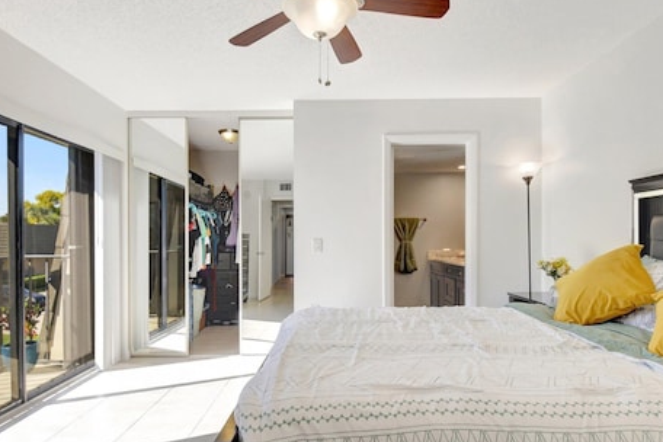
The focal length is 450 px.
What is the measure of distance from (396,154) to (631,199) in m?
2.69

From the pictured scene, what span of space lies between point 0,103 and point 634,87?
3.81 meters

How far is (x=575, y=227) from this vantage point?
3.47 metres

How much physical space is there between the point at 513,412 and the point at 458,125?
10.7 ft

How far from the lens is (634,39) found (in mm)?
2804

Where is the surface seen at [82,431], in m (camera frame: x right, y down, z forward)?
(-1.49, 1.26, 2.63)

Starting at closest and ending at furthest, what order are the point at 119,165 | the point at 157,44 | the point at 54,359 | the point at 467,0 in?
the point at 467,0, the point at 157,44, the point at 54,359, the point at 119,165

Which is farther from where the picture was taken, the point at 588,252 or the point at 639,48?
the point at 588,252

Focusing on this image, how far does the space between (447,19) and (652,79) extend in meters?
1.23

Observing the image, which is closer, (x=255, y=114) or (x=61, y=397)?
(x=61, y=397)

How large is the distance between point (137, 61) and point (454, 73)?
2.29 metres

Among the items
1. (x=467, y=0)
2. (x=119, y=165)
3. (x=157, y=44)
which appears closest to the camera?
(x=467, y=0)

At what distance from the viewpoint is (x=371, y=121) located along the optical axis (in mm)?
4053

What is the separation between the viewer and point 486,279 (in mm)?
3972

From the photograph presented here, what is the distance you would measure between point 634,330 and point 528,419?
1.14 m

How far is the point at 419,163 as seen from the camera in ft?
18.8

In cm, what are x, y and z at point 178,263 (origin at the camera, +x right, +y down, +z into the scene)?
(-161, 46, 472)

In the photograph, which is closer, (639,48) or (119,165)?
(639,48)

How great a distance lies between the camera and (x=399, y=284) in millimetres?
6292

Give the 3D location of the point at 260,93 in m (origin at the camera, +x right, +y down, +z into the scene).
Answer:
(-0.60, -1.07, 3.88)

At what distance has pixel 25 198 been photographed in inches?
122

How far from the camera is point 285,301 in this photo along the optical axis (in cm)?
723

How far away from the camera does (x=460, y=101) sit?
4.05 m
